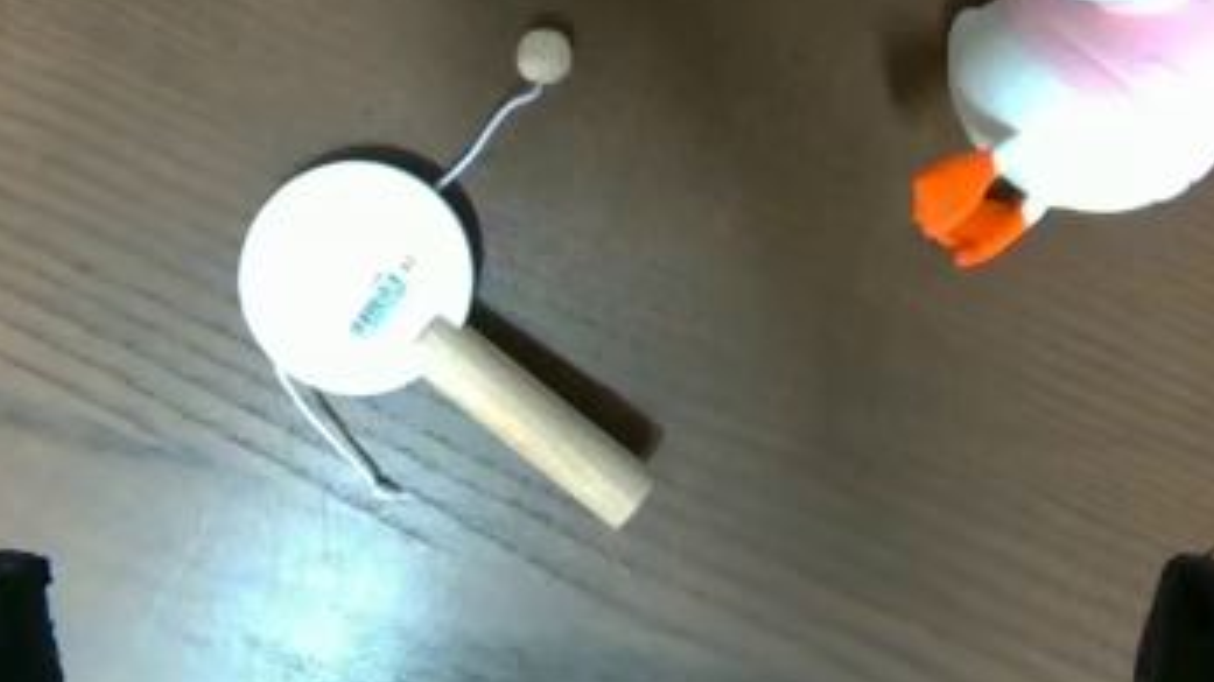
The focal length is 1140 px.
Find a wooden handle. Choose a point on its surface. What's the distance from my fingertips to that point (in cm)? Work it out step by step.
Where the fingertips would meet: pixel (570, 618), depth ≈ 9.5 cm
Wooden handle: pixel (484, 382), depth ≈ 24.3 cm
Forward = object depth − fingertip depth = 24.3 − 9.5 = 14.8 cm
Right of the fingertips ≈ -2.0 cm
Down from the fingertips ≈ 0.2 cm
Distance = √(forward² + right² + down²) = √(14.8² + (-2.0)² + 0.2²) = 14.9 cm
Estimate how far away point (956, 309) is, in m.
0.260
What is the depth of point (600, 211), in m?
0.255
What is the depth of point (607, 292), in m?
0.256
